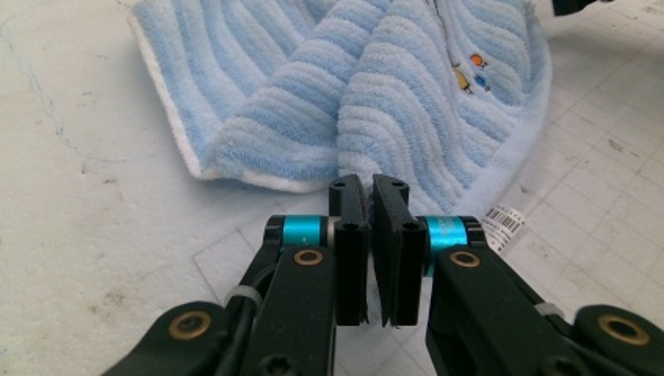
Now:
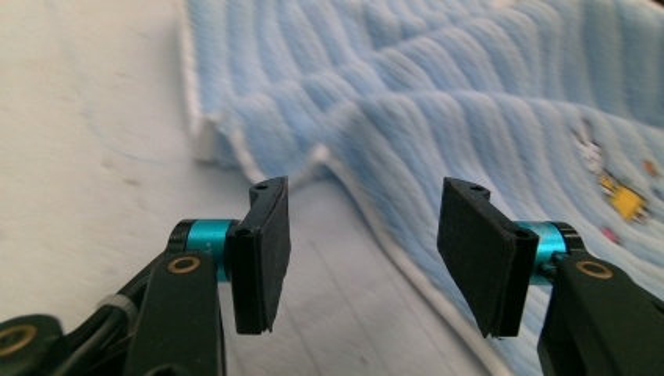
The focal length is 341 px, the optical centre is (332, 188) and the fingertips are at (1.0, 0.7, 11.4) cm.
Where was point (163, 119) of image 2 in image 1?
[130, 125]
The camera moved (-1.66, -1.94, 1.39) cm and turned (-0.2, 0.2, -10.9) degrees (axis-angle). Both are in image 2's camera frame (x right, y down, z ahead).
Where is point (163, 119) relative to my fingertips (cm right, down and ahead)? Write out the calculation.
Match in image 1: (130, 125)
Lens distortion: small
With the camera's turn undone = (130, 125) rotated by (0.2, -0.2, 10.9) degrees = (144, 86)
Parallax in y = 86 - 119 = -33 px
Pixels from centre = 86 - 188 = -102 px
Depth = (focal length * move down - pixels from centre * move ahead) / parallax = (341 * (-1.94) - (-102) * 1.39) / (-33) = (-661.54 - (-141.78)) / (-33) = -519.76 / (-33) = 15.8 cm
Right of the camera = (x - centre x) * depth / focal length = (163 - 332) * 15.8 / 341 = -7.8 cm
Down from the camera = (y - centre y) * depth / focal length = (119 - 188) * 15.8 / 341 = -3.2 cm
Offset = (right, down, depth) - fingertips = (-7.8, -3.2, 15.8) - (1.0, 0.7, 11.4) = (-8.8, -3.9, 4.4) cm
Is that point where the fingertips would close? no
